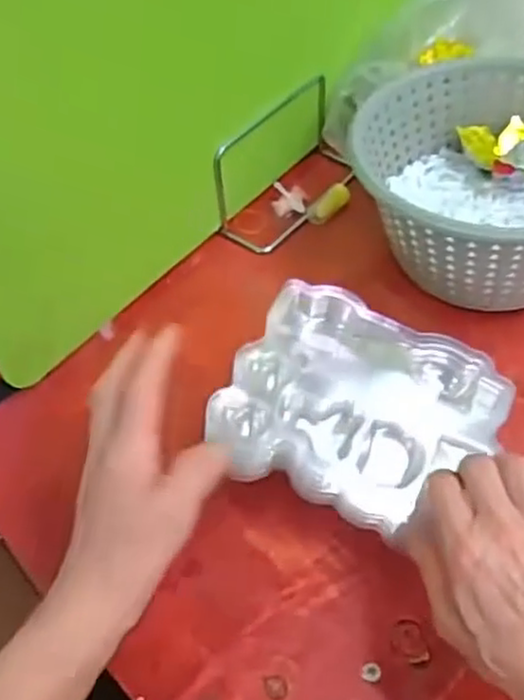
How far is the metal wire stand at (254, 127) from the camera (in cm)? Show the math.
Opposite edges: (297, 87), (269, 253)
Real span ≈ 14.9 cm
Apparent span = √((297 − 269)² + (253 − 87)²) = 168 px
Focal length ≈ 700 px
Depth = focal length × real span ÷ apparent span = 700 × 14.9 ÷ 168 = 62.1 cm
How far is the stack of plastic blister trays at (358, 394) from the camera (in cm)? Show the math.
Opposite edges: (248, 344), (493, 454)
Real span ≈ 17.4 cm
Apparent span = √((493 − 248)² + (454 − 344)²) = 269 px
Depth = focal length × real span ÷ apparent span = 700 × 17.4 ÷ 269 = 45.3 cm
